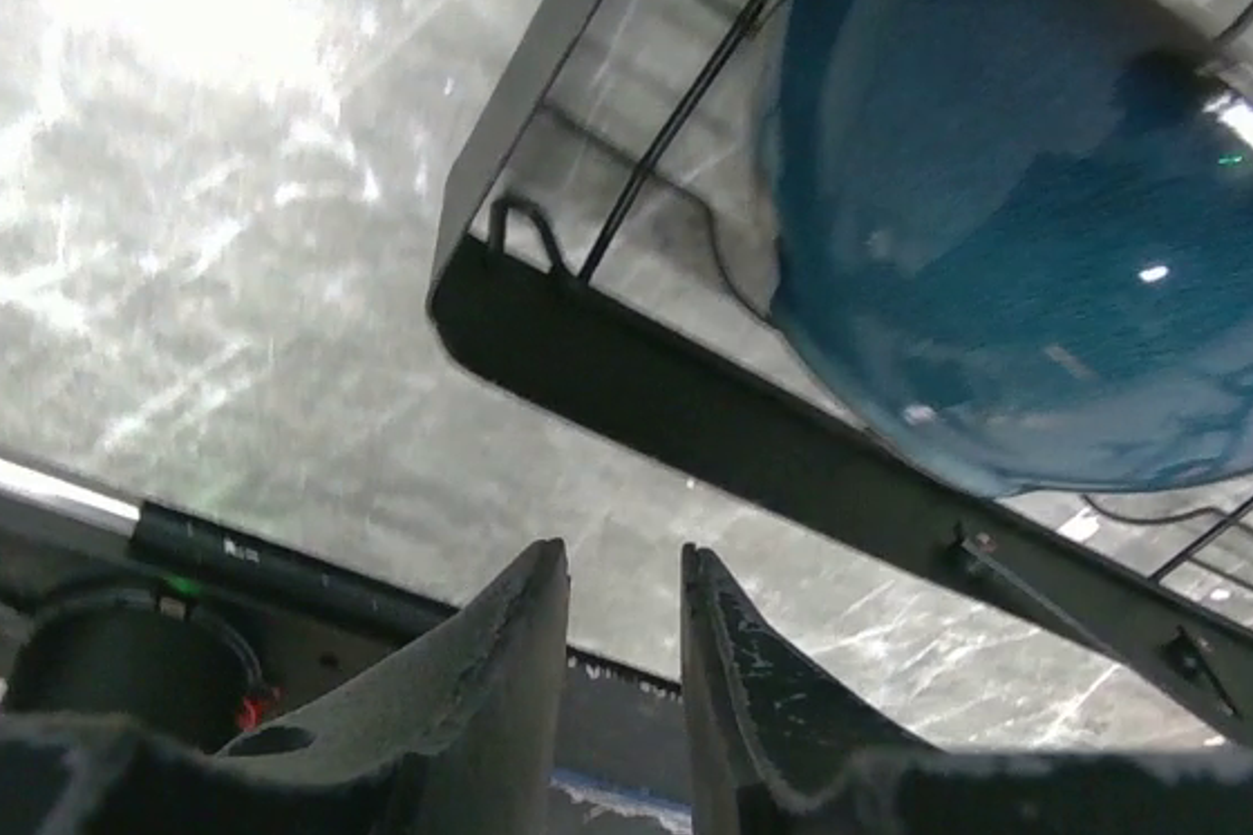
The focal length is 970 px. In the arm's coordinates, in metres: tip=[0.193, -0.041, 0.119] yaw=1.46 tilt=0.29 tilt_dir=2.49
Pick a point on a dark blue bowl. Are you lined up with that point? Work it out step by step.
Dark blue bowl: at (1115, 294)
Where the gripper would land: (570, 245)
Error right in the picture: about 0.073 m
Error up in the picture: about 0.038 m, ignoring height (the point only appears below the landing spot because of the viewpoint)
Picture right, in the arm's axes = (cos(yaw), sin(yaw)) = (cos(1.46), sin(1.46)) = (0.111, 0.994)
Picture up, in the arm's axes = (-sin(yaw), cos(yaw)) = (-0.994, 0.111)
Move = error right * picture right + error up * picture up = 0.073 * (0.111, 0.994) + 0.038 * (-0.994, 0.111) = (-0.030, 0.077) m
New position = tip + move = (0.193, -0.041) + (-0.030, 0.077) = (0.163, 0.036) m
Distance to move = sqrt((-0.030)^2 + 0.077^2) = 0.083 m
Lined up (within 0.02 m)? 0.083 >= 0.02, so no
